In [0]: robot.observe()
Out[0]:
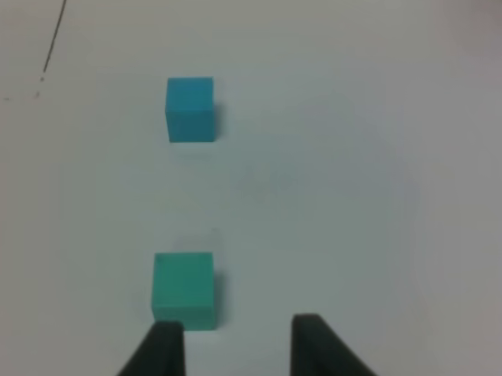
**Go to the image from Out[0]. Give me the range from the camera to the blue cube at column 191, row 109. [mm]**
Around 452 millimeters.

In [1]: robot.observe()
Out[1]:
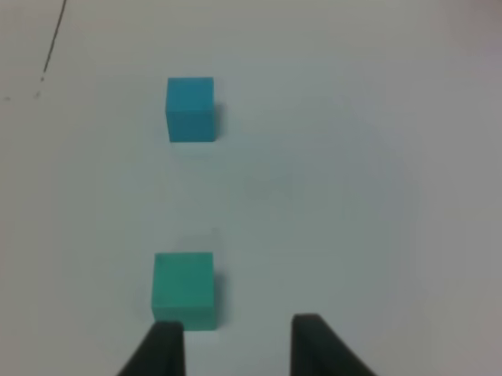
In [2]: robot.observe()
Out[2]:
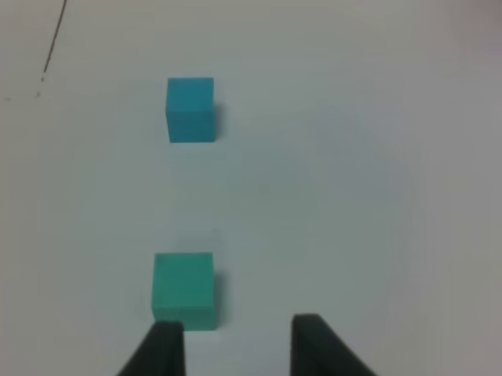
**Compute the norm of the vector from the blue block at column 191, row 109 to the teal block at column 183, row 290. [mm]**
Around 168 millimeters.

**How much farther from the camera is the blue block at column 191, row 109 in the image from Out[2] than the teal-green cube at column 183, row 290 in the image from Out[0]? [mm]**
100 millimeters.

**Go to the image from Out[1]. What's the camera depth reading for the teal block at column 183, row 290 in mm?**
Around 352 millimeters.

